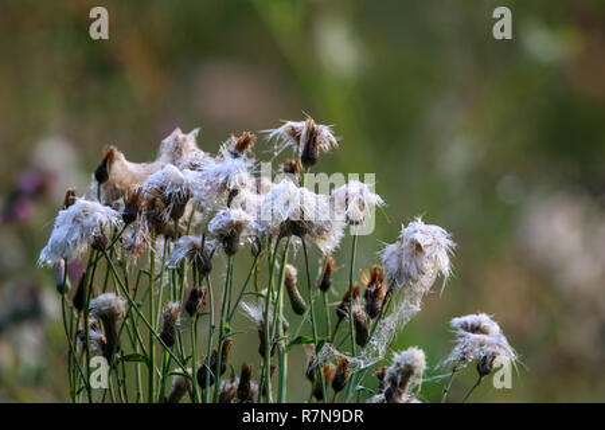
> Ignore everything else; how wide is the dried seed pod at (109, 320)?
1.0 centimeters
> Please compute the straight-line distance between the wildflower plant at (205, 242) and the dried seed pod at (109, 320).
4.4 centimeters
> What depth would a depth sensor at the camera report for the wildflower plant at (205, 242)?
45.1 centimeters
